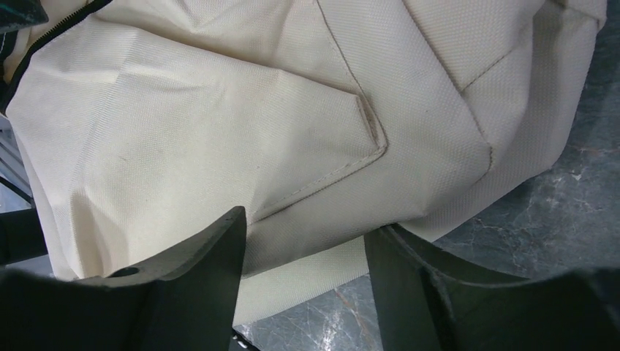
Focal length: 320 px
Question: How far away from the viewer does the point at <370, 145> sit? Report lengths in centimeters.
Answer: about 11.7 cm

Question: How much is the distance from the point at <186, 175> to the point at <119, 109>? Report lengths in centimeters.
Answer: about 5.2 cm

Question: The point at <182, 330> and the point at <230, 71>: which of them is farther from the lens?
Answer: the point at <230, 71>

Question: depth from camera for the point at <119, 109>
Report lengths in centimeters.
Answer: about 17.2 cm

